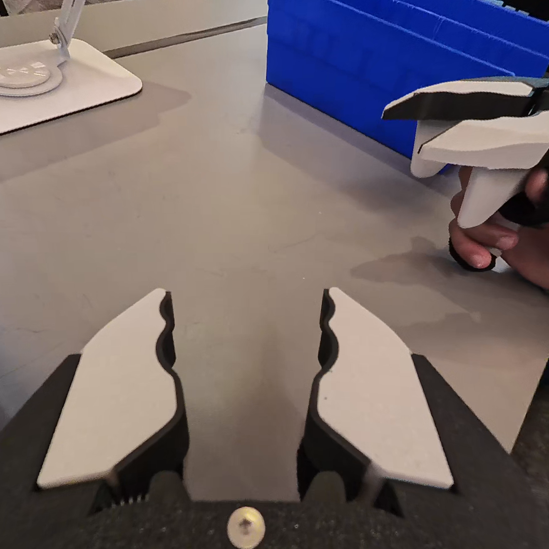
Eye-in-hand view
In terms of distance from the camera, does point (x=38, y=186) exceed point (x=461, y=374)? (yes/no)
Yes

distance camera point (x=284, y=266)
Give it in cm. Leave out the unit.
25.9

Is it point (x=124, y=189) or point (x=364, y=352) that's farther from the camera?
point (x=124, y=189)

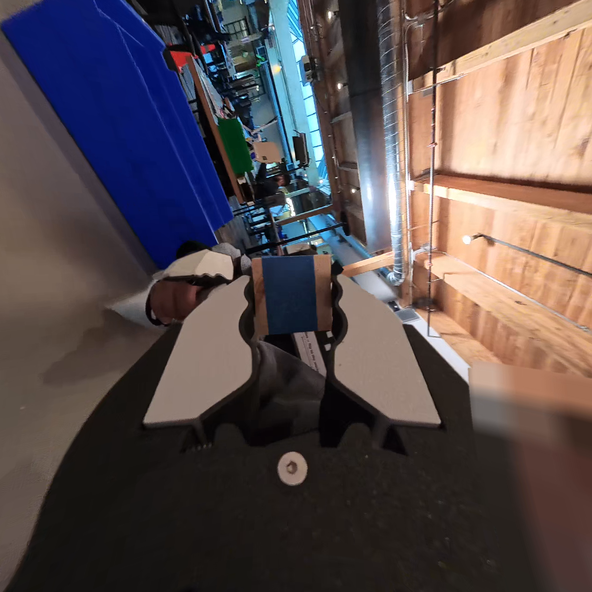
In terms of distance from the camera, does point (x=110, y=333) exceed point (x=392, y=229)? (yes/no)
No

distance camera point (x=224, y=138)
Give it in cm. Leave out the unit.
151.0

Is it point (x=580, y=14) or point (x=589, y=328) that's farther from the camera?
point (x=589, y=328)

